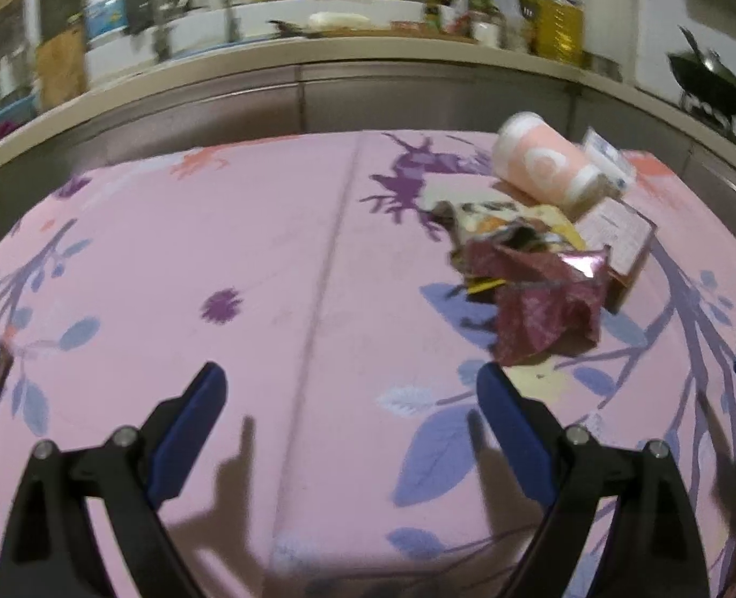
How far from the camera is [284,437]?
0.126m

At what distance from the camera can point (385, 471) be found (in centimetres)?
11.8

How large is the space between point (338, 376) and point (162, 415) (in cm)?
8.4

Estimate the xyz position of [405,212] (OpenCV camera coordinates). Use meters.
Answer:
(0.028, -0.063, 0.237)

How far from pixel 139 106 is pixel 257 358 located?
522 mm

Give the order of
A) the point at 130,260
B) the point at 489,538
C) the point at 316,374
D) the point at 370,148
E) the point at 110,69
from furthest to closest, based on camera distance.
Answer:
the point at 110,69
the point at 370,148
the point at 130,260
the point at 316,374
the point at 489,538

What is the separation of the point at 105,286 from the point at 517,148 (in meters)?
0.332

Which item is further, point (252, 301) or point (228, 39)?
point (228, 39)

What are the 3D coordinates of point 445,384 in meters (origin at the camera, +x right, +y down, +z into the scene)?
(0.035, 0.039, 0.143)

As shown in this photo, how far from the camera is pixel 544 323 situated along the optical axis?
0.441 feet

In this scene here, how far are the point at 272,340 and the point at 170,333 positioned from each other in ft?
0.206

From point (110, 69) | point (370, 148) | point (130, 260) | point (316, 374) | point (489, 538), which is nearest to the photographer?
point (489, 538)

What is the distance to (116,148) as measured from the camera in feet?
1.325

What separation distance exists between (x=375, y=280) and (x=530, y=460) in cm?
13.3

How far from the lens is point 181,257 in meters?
0.208

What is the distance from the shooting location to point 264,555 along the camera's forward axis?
9.2 cm

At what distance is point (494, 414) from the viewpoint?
10.0 cm

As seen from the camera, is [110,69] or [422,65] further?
[110,69]

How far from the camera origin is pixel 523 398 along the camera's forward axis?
8.9 cm

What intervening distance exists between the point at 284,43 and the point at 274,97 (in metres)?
0.100

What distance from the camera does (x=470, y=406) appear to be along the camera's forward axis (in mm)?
135

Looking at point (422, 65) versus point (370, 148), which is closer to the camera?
point (370, 148)

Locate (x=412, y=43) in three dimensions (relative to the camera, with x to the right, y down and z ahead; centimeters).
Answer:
(8.8, -46.3, 46.7)
